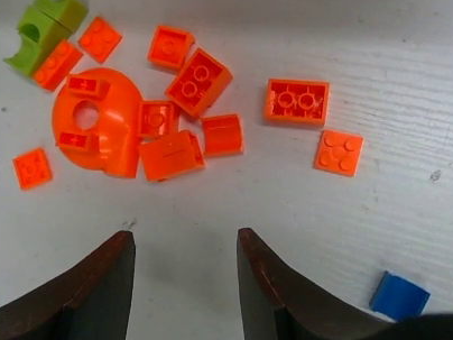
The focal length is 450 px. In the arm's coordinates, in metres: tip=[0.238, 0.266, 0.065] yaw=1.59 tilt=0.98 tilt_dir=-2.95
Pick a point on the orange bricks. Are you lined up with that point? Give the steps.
Orange bricks: pixel (199, 79)
Spot straight below the gripper: (214, 234)
Error right in the picture: about -0.002 m
Error up in the picture: about 0.064 m
Picture right, in the arm's axes = (cos(yaw), sin(yaw)) = (cos(1.59), sin(1.59)) = (-0.019, 1.000)
Picture up, in the arm's axes = (-sin(yaw), cos(yaw)) = (-1.000, -0.019)
Move = error right * picture right + error up * picture up = -0.002 * (-0.019, 1.000) + 0.064 * (-1.000, -0.019) = (-0.064, -0.003) m
Goal = tip + move = (0.238, 0.266) + (-0.064, -0.003) = (0.174, 0.263) m
Length of the move = sqrt((-0.064)^2 + (-0.003)^2) = 0.064 m
Lined up (within 0.02 m)? 0.064 >= 0.02, so no
